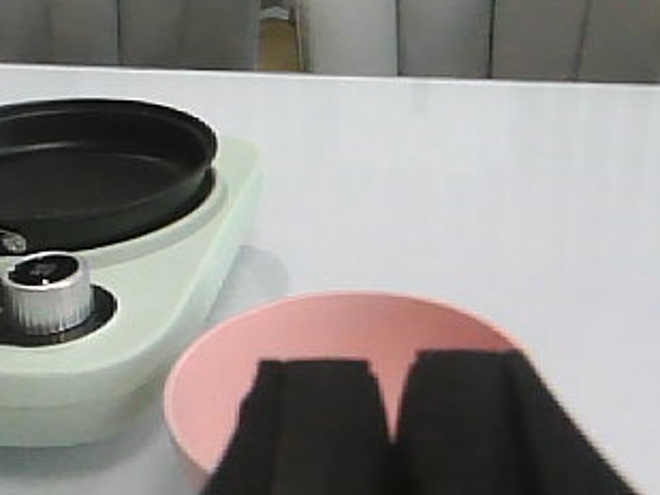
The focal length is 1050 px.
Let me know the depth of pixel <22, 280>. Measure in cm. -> 40.8 cm
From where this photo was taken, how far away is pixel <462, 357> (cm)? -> 11.3 cm
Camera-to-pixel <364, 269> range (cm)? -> 58.1 cm
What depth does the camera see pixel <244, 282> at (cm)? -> 56.8 cm
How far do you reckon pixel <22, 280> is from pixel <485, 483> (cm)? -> 34.0 cm
